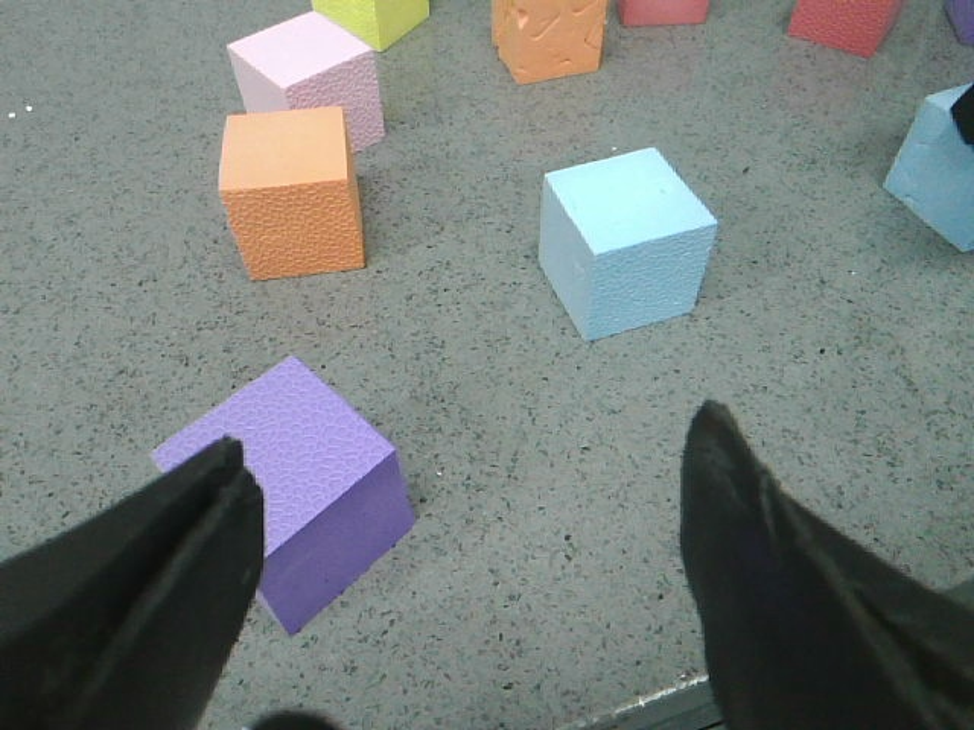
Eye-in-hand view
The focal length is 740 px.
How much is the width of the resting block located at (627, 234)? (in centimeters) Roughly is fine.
~9 cm.

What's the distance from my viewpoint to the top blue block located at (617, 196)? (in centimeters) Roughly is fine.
~34 cm.

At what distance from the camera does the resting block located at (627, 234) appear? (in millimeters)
~322 mm.

